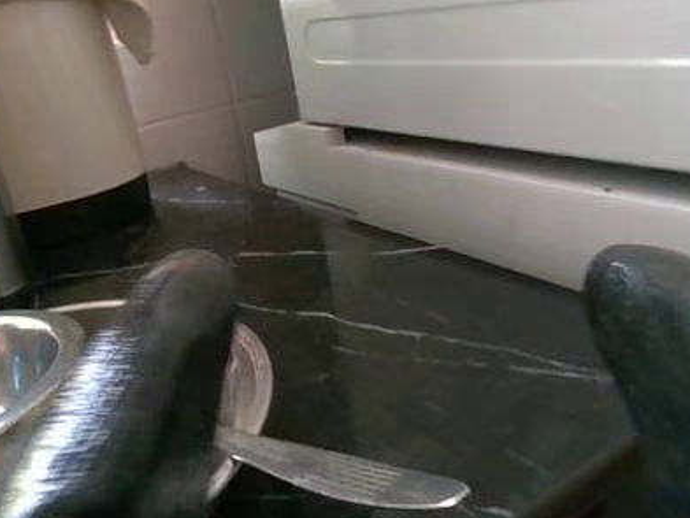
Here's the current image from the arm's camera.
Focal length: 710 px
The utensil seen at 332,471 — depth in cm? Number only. 21
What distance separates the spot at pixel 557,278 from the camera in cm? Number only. 38
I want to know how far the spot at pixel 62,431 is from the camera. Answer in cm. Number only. 6
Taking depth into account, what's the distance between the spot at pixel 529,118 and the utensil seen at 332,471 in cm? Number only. 23
